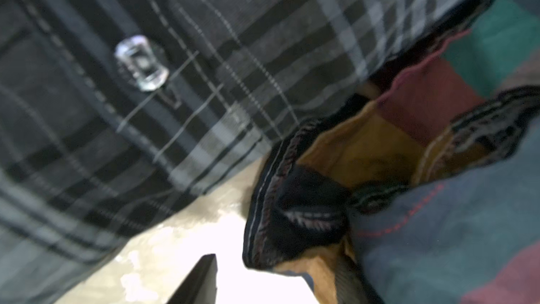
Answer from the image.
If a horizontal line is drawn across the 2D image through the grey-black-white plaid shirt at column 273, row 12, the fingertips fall below it.
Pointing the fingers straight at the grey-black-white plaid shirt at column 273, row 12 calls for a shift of 0.0 cm to the right and 8.6 cm up.
